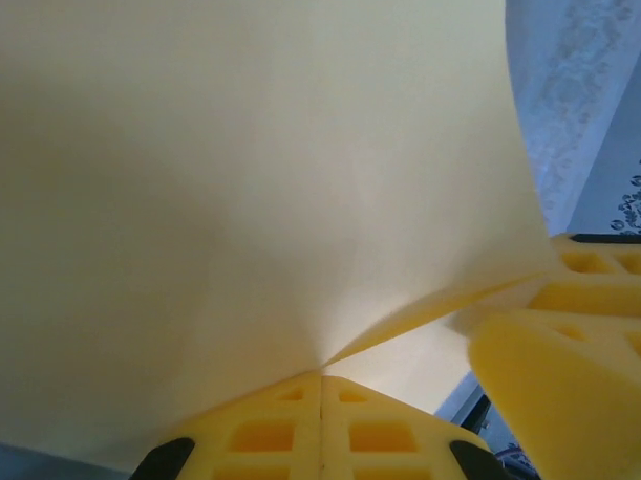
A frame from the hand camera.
Prompt: Tell me the distance from the viewpoint to the point at (592, 96). Give it in cm.
Response: about 29.5 cm

Prompt: Taking depth into account, what's the distance between the point at (592, 96) and the point at (182, 356)? Give it in cm.
Response: about 33.6 cm

Prompt: Please report the distance between the lens and the point at (296, 284). Give it in cm.
Response: about 8.5 cm

Prompt: Let me know the depth of the point at (304, 196). Give it in cm.
Response: about 8.1 cm

Prompt: The point at (240, 378) is how far from the camera? Give it in cm.
Response: about 8.2 cm

Prompt: How far does the point at (179, 270) lie from the point of view of this shot? Give it in cm.
Response: about 6.7 cm

